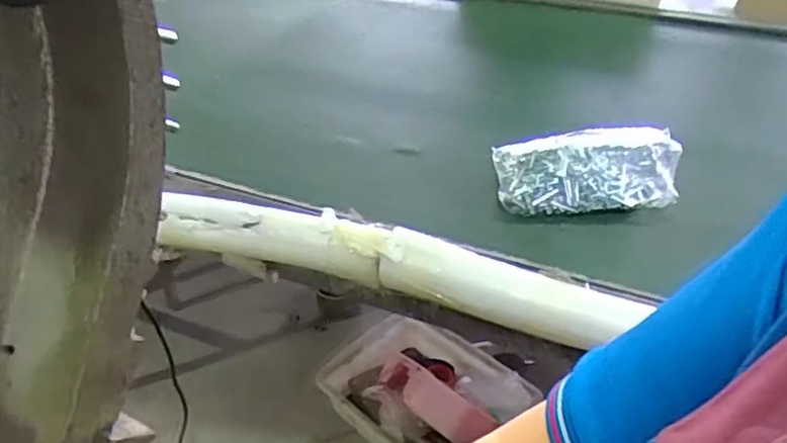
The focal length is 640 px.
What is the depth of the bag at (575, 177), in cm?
94.4
